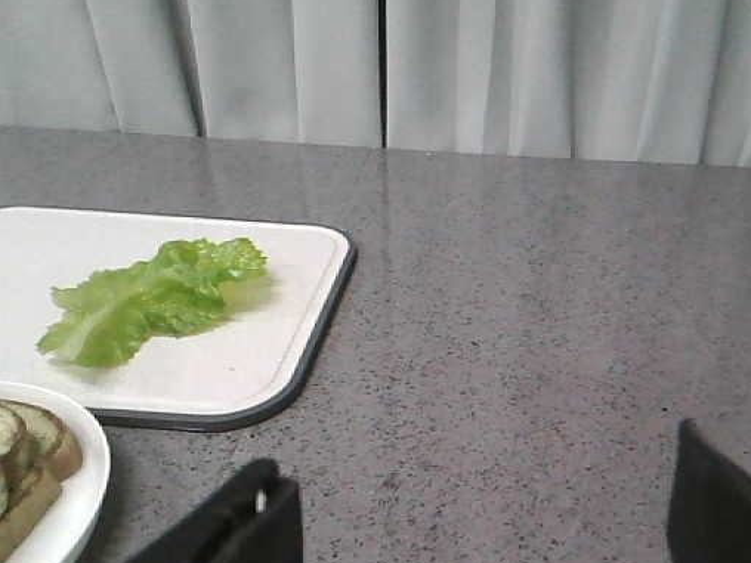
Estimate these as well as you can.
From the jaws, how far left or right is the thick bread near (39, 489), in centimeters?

left: 20.0

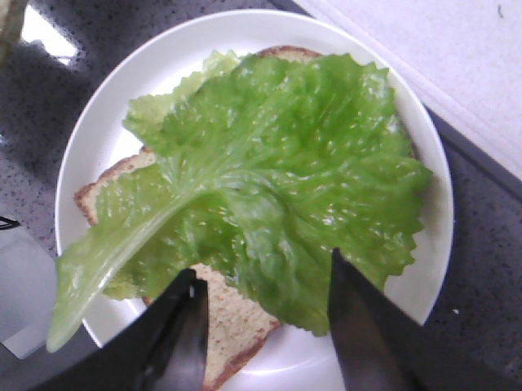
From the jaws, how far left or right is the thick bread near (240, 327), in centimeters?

left: 1.1

